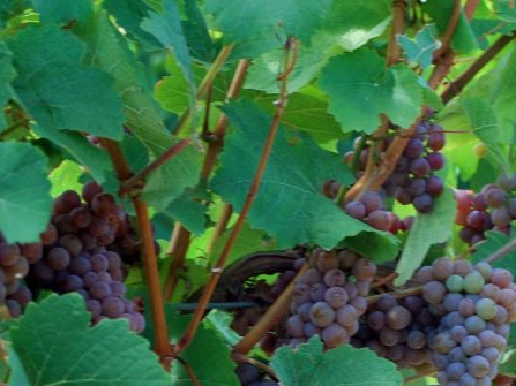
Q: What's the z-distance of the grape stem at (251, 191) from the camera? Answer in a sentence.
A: The camera is separated from the grape stem at (251, 191) by 46.3 inches.
